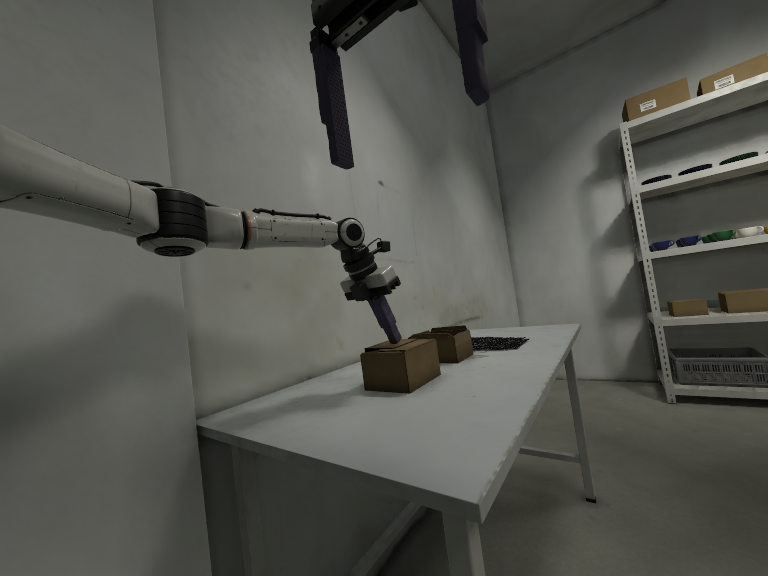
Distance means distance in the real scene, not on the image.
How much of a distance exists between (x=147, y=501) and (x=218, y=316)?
34.6cm

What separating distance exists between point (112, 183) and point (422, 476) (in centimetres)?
46.2

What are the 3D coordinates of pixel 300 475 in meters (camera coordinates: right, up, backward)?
(-0.219, -0.492, -0.813)

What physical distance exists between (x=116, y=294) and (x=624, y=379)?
3.066m

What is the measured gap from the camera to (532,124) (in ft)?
8.890

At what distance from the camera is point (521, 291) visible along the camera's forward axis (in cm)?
281.8

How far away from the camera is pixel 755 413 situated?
166.8cm

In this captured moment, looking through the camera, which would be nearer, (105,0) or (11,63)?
(11,63)

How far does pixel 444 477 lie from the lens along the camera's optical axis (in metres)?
0.320

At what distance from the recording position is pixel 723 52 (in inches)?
79.92

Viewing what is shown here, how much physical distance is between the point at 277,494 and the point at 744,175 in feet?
10.216

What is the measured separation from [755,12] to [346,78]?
2738 mm

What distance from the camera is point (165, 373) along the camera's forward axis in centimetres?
56.6

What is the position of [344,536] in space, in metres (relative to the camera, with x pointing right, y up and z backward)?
(-0.115, -0.723, -0.901)

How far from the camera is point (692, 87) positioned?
2.121 meters

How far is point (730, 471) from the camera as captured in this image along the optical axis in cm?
124.5

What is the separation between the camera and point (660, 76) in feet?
7.261

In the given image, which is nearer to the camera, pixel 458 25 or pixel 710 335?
pixel 458 25

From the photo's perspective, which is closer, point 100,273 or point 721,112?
point 100,273

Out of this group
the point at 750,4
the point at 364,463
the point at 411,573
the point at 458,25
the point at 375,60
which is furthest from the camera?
the point at 750,4

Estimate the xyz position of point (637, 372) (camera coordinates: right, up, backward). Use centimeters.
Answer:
(192.8, -64.3, -235.6)

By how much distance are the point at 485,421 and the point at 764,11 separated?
3.276m

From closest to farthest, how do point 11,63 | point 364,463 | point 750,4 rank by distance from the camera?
point 364,463
point 11,63
point 750,4
